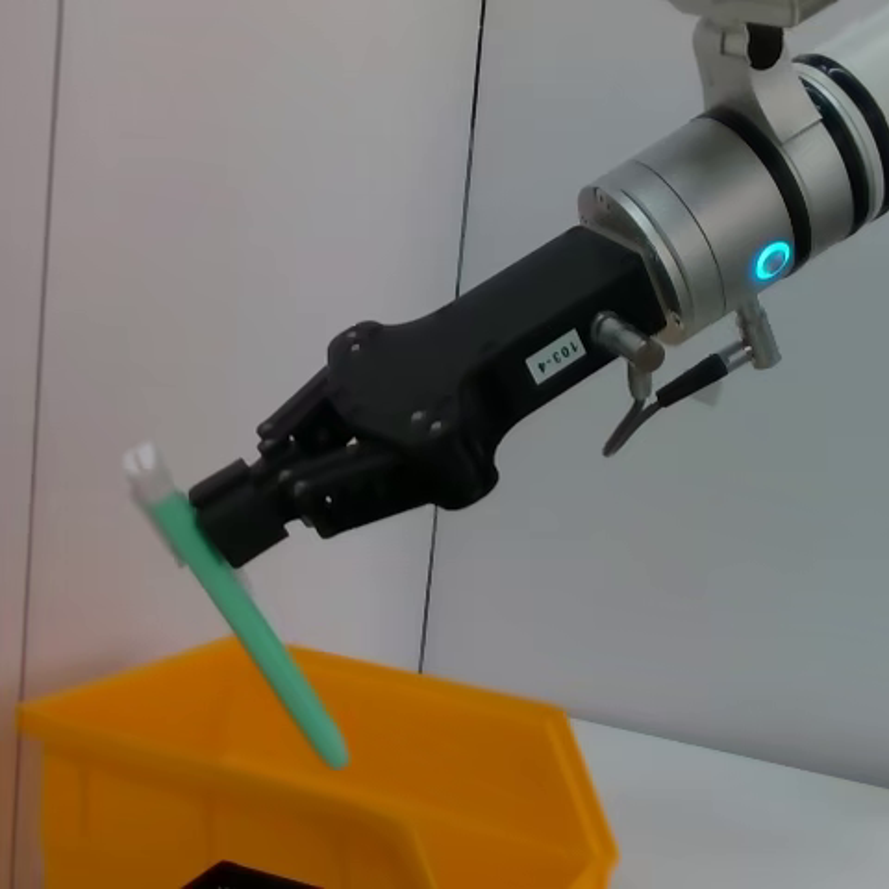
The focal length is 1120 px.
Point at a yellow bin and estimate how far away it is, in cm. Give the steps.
Pixel: (178, 773)
Edge pixels: (43, 764), (582, 764)
Span in pixels = 582 - 43 = 539 px
True span ≈ 22.2 cm
Depth = focal length · true span / span in pixels = 1120 · 22.2 / 539 = 46.1 cm
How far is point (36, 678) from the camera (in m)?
0.515
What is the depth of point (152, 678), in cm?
51.4
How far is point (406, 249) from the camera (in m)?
0.783
